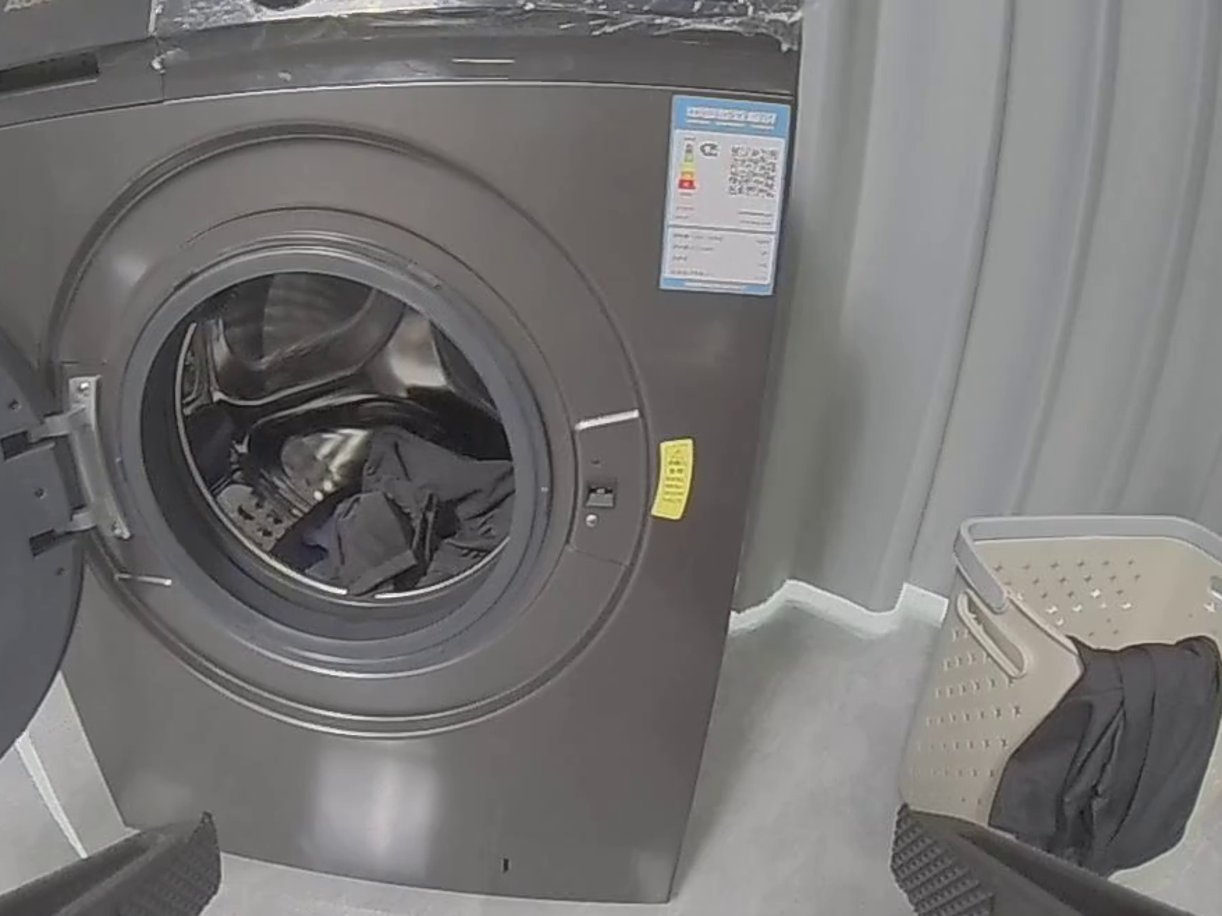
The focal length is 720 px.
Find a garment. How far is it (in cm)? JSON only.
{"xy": [425, 512], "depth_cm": 65.0}
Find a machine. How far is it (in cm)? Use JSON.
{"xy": [333, 387], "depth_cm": 77.5}
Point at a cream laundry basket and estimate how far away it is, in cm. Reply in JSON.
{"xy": [1037, 579], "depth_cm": 72.1}
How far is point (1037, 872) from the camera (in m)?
0.068
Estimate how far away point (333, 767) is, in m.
0.594
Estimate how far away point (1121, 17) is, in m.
0.751
